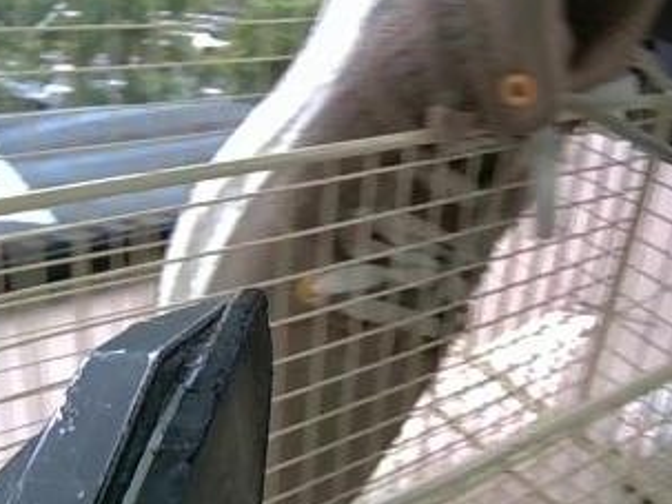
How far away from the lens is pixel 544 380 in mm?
419

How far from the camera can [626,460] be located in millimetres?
389

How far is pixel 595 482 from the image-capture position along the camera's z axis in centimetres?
38.0

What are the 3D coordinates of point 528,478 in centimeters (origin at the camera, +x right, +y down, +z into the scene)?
(8.5, 9.9, 37.7)

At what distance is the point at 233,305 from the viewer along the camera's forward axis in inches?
3.58

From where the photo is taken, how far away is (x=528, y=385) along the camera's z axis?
41.6 cm

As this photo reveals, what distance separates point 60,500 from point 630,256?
0.331 m

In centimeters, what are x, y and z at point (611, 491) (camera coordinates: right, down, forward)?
(12.2, 10.5, 37.7)

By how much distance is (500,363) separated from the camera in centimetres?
41.9

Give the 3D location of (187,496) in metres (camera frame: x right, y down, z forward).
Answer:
(-0.011, 0.018, 0.065)

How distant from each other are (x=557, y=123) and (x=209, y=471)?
171 millimetres

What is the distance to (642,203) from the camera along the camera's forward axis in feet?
1.083

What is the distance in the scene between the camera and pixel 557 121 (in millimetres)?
220

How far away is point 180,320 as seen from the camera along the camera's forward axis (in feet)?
0.278
